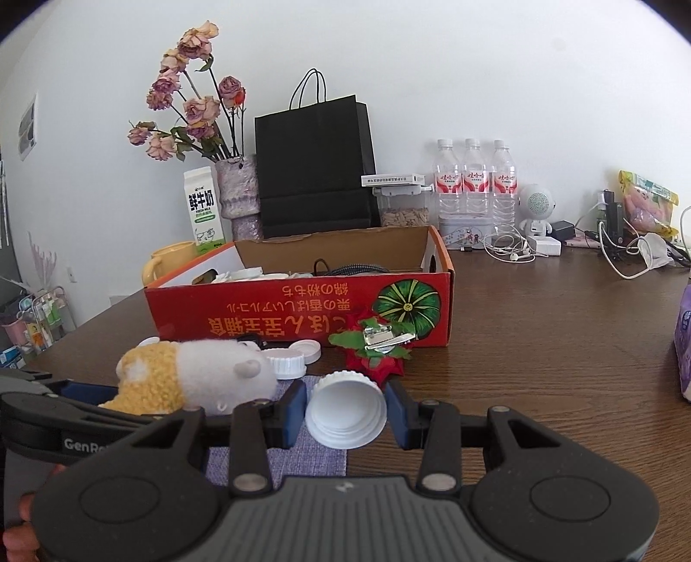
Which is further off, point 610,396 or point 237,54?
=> point 237,54
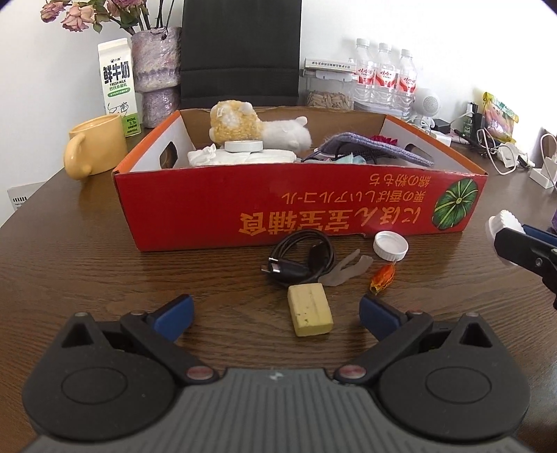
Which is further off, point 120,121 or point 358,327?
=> point 120,121
